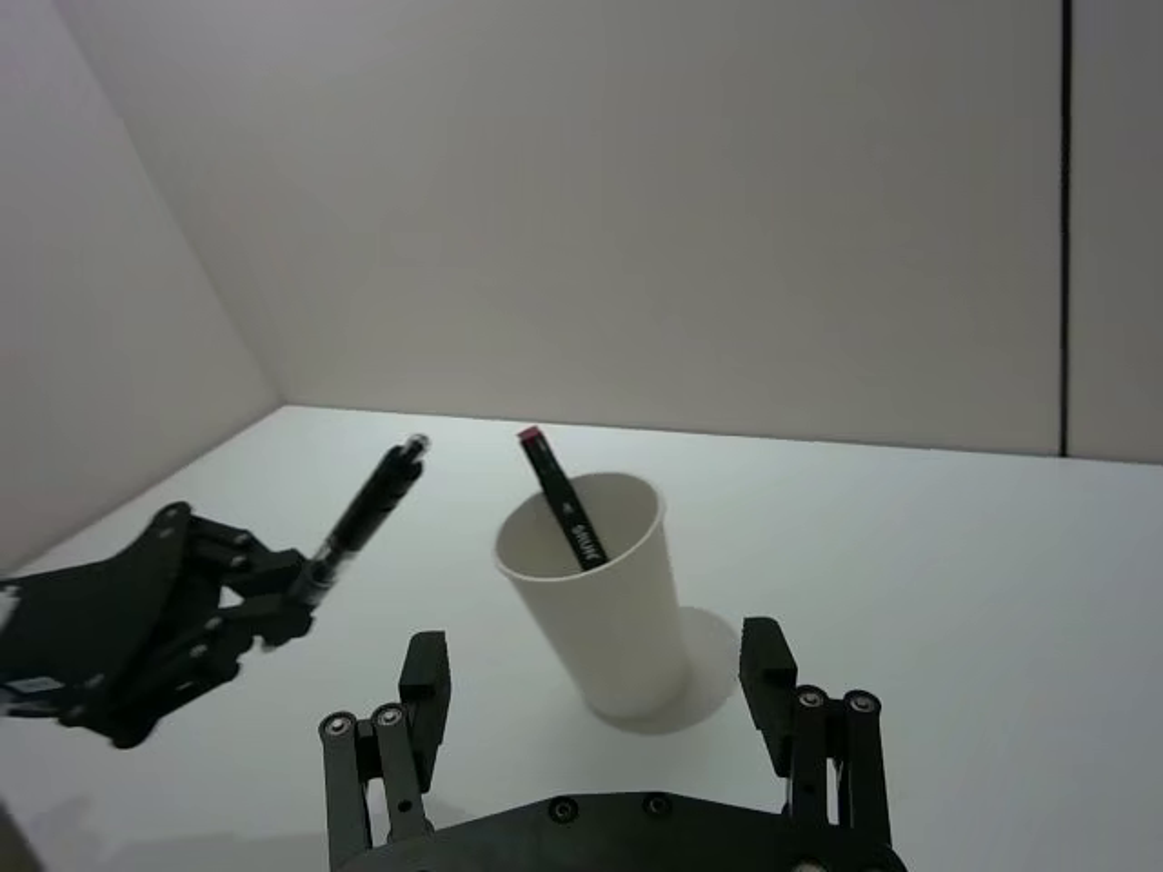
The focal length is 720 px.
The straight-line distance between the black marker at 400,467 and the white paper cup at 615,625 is 0.175 metres.
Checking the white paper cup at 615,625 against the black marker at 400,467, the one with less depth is the black marker.
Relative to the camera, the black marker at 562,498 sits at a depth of 0.383 metres.
